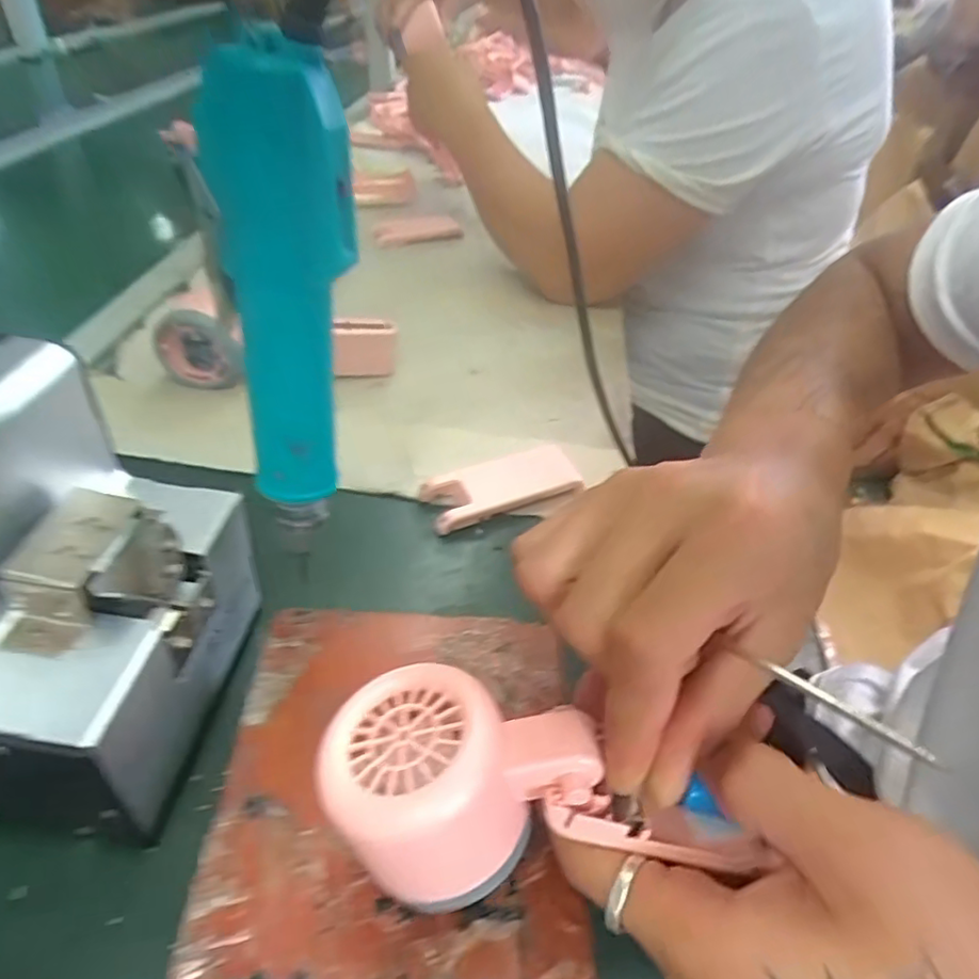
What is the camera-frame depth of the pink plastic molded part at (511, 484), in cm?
42.8
